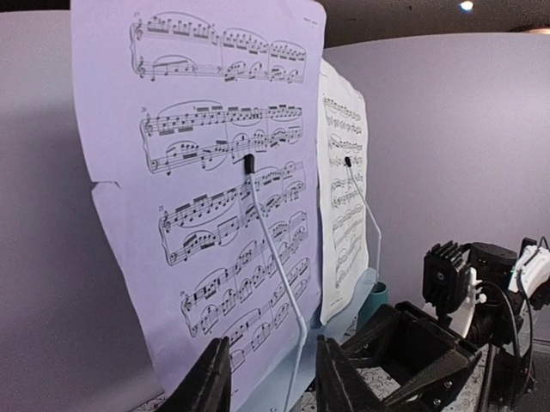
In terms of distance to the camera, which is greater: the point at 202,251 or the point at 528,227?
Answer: the point at 528,227
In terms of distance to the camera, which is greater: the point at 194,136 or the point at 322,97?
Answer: the point at 322,97
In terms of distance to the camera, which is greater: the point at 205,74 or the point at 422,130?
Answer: the point at 422,130
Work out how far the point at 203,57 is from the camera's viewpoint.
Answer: 0.141 m
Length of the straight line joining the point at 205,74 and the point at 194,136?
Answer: 0.036 m
